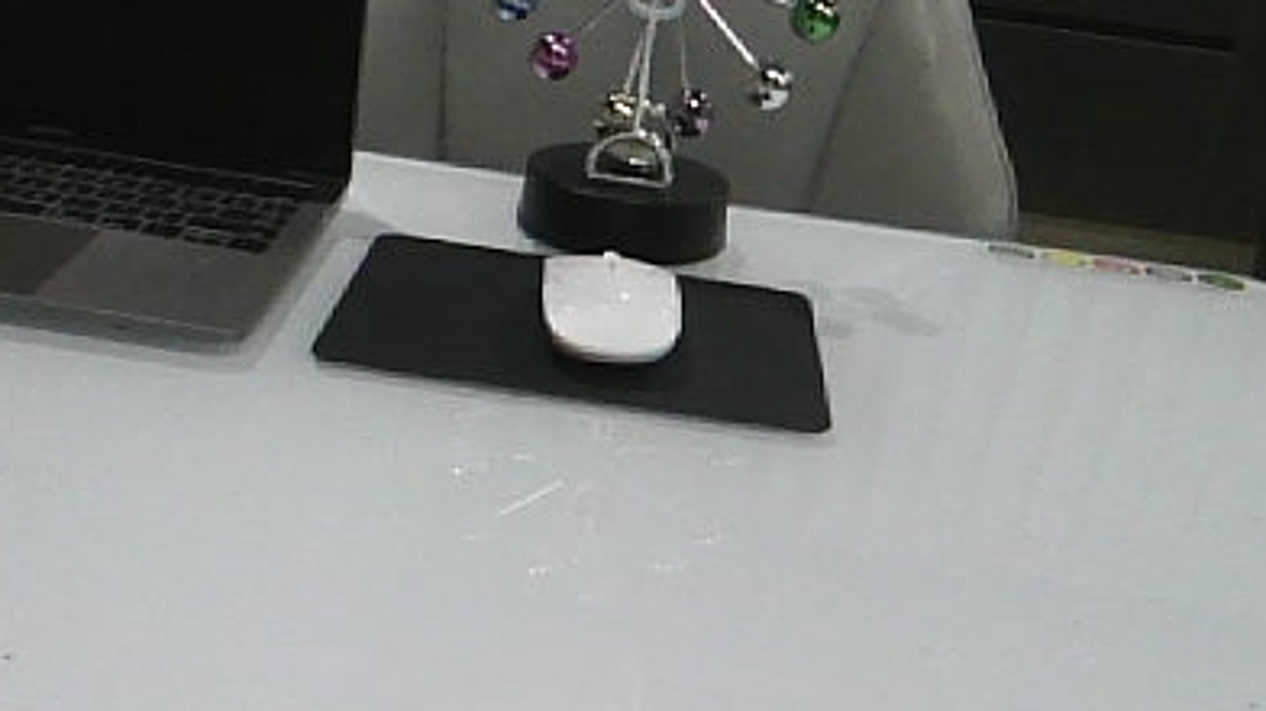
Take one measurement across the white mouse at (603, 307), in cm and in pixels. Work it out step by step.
Physical size ≈ 5.7 cm
Opposite edges: (544, 307), (679, 307)
Size in pixels = 679 - 544 = 135 px
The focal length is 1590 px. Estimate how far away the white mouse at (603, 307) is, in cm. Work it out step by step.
Distance from the camera = focal length * physical size / size in pixels = 1590 * 5.7 / 135 = 67.1 cm
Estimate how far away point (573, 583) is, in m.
0.500
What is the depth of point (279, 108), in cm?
78.7
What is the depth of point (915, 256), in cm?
83.9
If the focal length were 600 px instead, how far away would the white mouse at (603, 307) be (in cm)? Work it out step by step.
Distance from the camera = focal length * physical size / size in pixels = 600 * 5.7 / 135 = 25.3 cm
